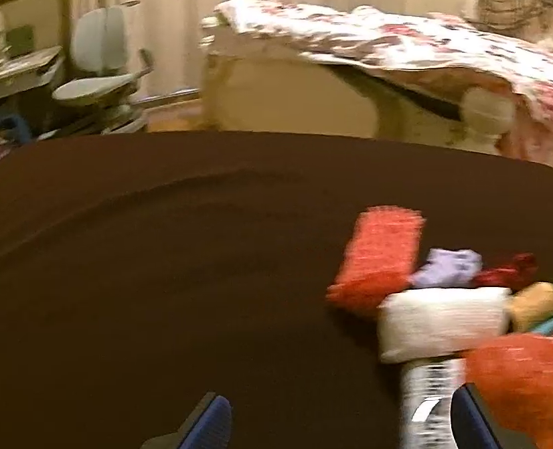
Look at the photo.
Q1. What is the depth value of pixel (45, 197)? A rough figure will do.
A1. Approx. 37 centimeters

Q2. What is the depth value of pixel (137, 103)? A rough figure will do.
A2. Approx. 262 centimeters

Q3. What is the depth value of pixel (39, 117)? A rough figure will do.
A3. Approx. 231 centimeters

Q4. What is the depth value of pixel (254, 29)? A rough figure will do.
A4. Approx. 142 centimeters

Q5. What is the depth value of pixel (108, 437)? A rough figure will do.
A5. Approx. 16 centimeters

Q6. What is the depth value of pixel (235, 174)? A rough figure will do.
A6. Approx. 39 centimeters

